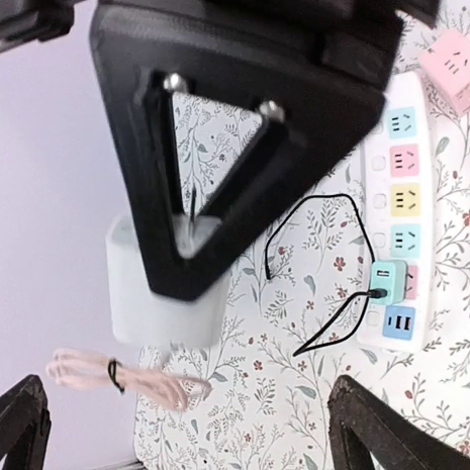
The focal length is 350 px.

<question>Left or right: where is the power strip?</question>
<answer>Right</answer>
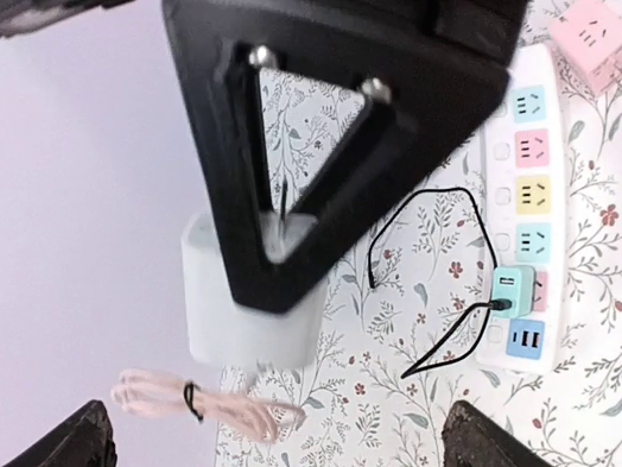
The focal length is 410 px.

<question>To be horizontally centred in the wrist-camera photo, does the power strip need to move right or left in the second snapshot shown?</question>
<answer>Left</answer>
